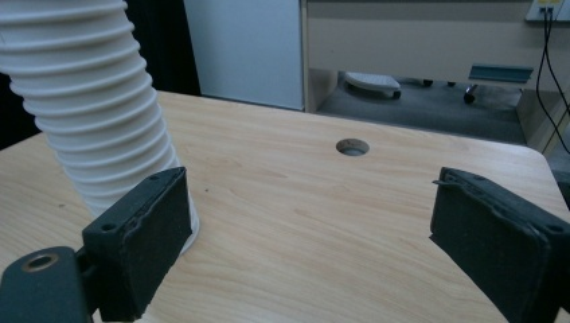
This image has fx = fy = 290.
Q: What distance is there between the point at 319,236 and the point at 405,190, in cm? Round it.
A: 13 centimetres
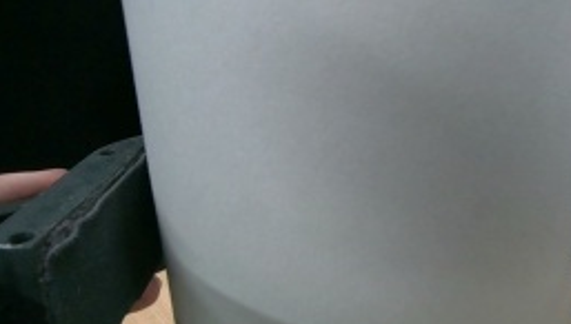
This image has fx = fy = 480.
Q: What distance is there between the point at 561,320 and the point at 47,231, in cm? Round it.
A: 7 centimetres
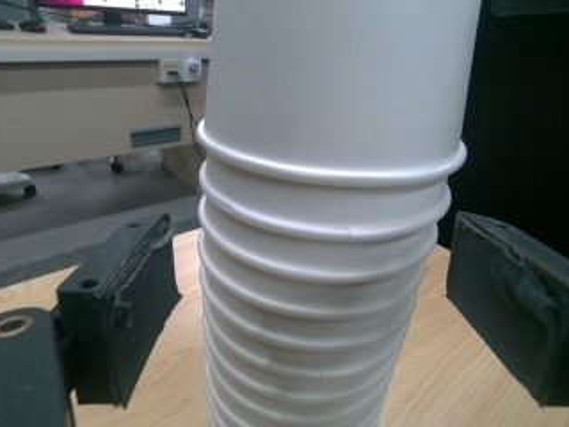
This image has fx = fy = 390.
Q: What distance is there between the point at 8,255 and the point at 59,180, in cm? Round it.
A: 62 centimetres
